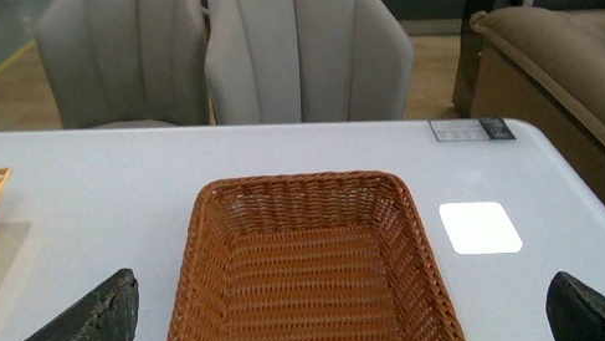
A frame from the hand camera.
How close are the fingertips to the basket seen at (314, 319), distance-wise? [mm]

It measures 410 mm.

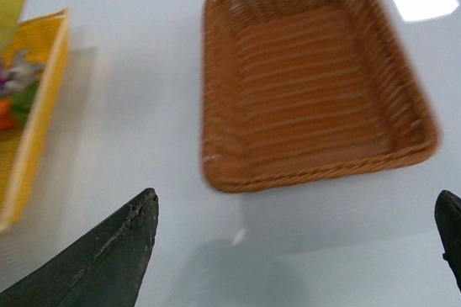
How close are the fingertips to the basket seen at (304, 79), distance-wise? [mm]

It measures 374 mm.

